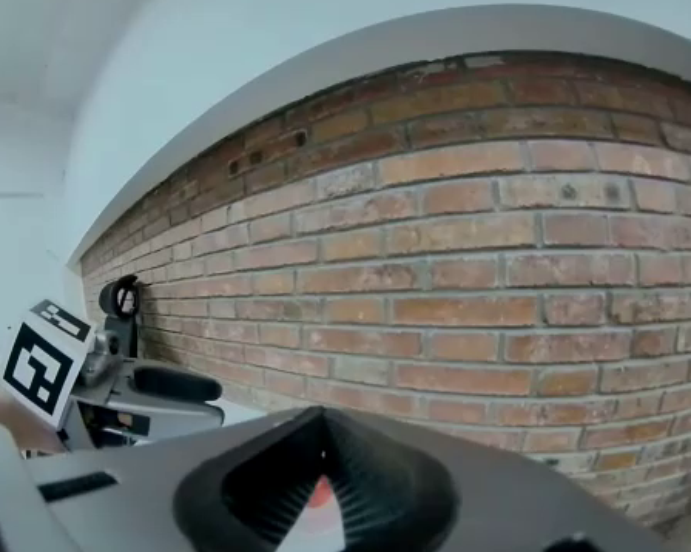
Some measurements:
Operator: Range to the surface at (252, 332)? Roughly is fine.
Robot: 50 cm
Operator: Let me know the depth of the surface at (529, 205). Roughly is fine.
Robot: 29 cm
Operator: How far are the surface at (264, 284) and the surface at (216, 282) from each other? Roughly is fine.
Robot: 16 cm
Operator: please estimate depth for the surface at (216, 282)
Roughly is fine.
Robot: 54 cm
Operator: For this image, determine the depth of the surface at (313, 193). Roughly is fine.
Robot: 43 cm
